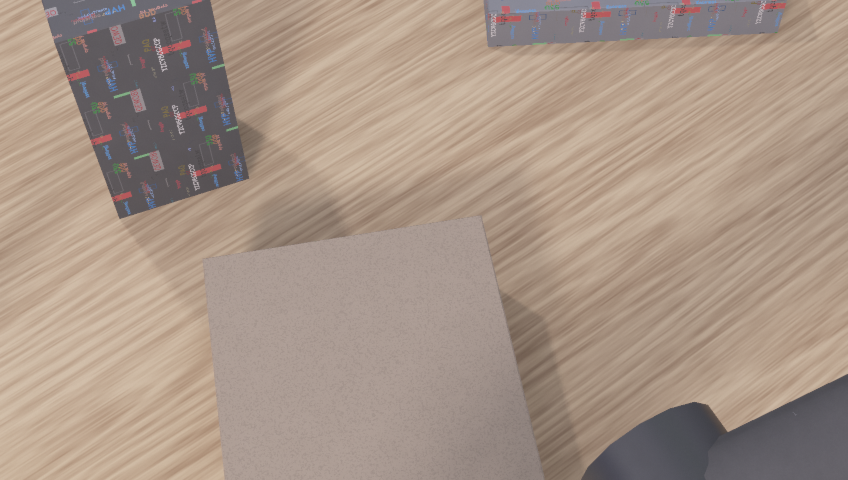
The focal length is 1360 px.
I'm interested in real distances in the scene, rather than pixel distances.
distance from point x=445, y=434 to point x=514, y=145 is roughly 9.8 inches
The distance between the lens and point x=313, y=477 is 26.9 inches.
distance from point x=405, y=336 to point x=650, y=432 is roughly 11.3 inches
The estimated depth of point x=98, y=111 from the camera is 30.2 inches.
